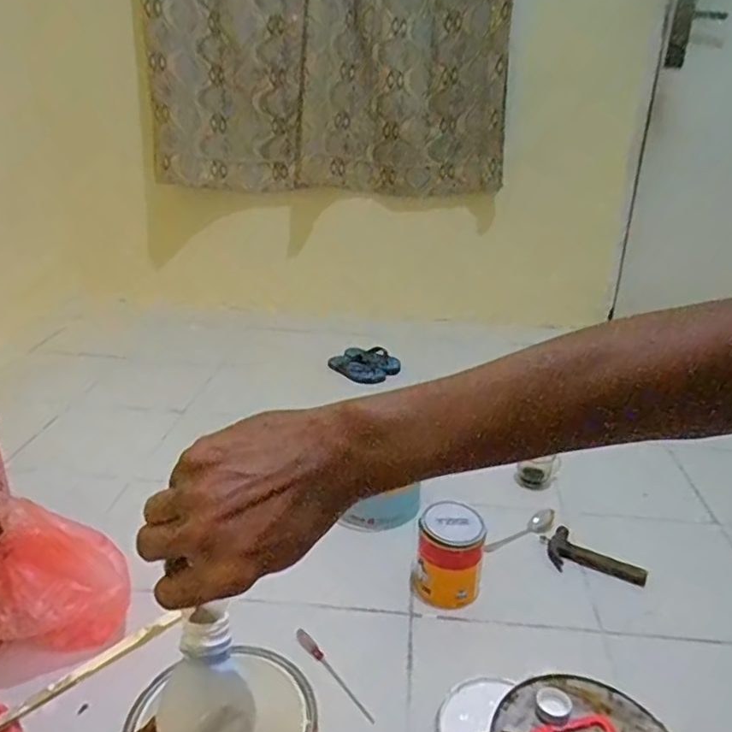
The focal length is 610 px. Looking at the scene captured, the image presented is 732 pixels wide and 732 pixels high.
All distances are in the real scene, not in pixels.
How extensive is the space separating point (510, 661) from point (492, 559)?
183 millimetres

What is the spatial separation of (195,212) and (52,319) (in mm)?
616

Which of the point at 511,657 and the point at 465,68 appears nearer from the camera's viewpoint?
the point at 511,657

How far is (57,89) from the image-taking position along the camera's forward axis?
1966mm

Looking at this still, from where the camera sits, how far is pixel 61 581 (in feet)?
2.845

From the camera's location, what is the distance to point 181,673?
15.23 inches

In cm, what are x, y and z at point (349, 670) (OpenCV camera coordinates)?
(-2.5, 44.5, 90.1)

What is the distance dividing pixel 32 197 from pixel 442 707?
1.971 metres

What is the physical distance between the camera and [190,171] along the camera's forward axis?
2054mm

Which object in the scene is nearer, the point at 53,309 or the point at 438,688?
the point at 438,688

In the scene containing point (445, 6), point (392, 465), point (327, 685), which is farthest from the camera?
point (445, 6)

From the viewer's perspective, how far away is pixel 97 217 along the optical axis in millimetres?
2093

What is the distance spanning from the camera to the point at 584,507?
4.135ft

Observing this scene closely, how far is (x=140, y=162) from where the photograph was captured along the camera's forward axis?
204.2 cm

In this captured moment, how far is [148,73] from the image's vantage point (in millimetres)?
1933

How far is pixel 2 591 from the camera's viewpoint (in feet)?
2.756

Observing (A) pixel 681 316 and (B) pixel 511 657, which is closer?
(A) pixel 681 316

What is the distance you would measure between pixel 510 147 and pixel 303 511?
1.797 meters

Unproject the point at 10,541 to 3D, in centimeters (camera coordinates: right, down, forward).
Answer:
(-49.3, 24.4, 85.3)

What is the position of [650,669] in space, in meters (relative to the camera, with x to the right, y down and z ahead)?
(0.424, 0.452, 0.919)

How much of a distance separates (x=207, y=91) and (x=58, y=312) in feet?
2.967

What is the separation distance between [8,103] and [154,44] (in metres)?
0.512

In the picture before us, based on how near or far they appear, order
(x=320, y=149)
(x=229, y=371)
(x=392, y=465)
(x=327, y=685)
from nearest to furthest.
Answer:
(x=392, y=465), (x=327, y=685), (x=229, y=371), (x=320, y=149)
